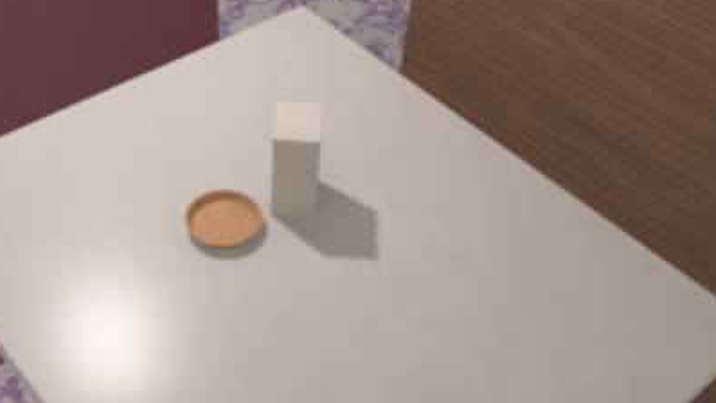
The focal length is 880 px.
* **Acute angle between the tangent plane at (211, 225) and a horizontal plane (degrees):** 0
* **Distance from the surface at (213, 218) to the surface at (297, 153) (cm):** 12.7
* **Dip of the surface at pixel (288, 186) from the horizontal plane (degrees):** 90
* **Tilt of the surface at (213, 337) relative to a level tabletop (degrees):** 0
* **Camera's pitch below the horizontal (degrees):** 45
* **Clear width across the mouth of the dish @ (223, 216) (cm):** 7.8
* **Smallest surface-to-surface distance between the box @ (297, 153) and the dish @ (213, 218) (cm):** 1.2
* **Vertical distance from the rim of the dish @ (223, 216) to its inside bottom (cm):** 1.0
